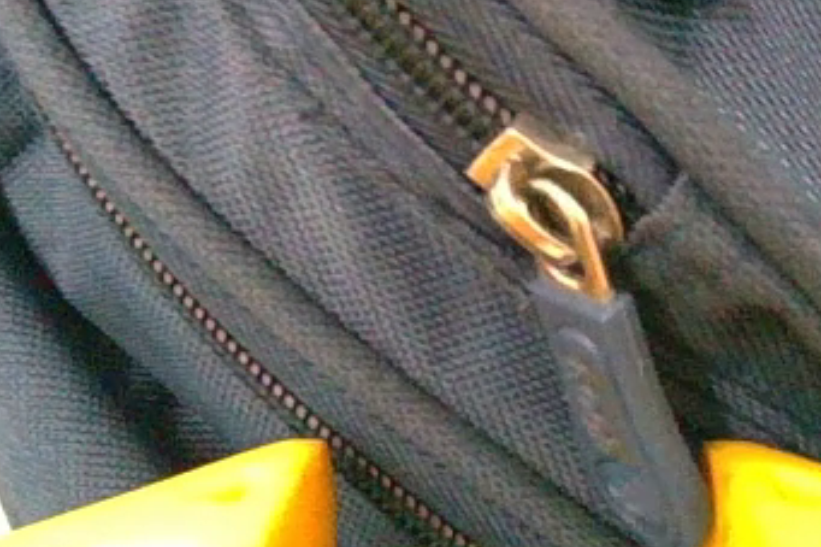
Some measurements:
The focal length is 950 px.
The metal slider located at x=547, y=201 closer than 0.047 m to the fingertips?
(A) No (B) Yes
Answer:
B
